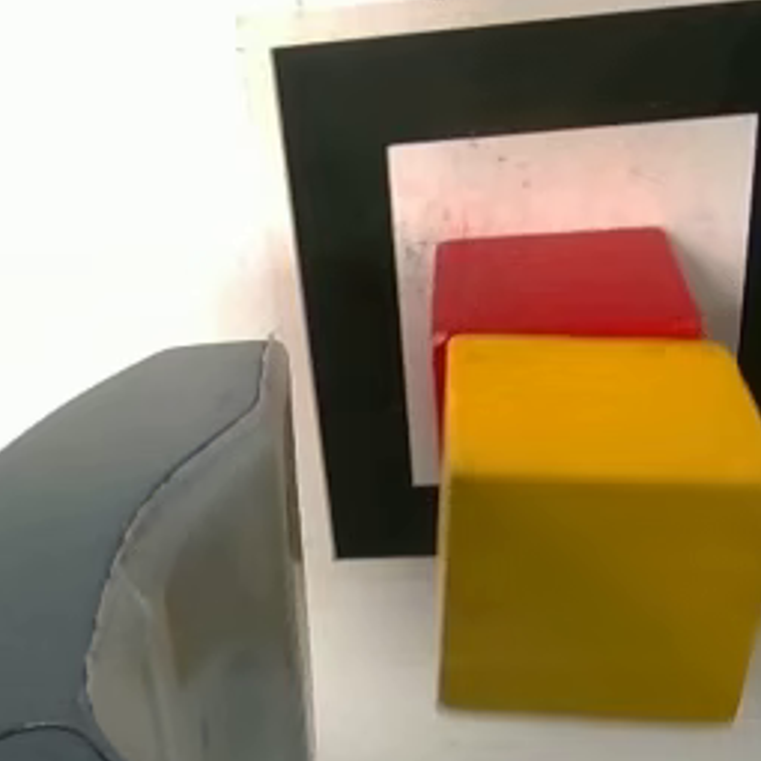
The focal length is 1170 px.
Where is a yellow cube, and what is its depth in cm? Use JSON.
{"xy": [613, 467], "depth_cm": 14.3}
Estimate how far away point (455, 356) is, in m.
0.171
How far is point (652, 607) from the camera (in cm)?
14.9
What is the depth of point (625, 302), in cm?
17.9
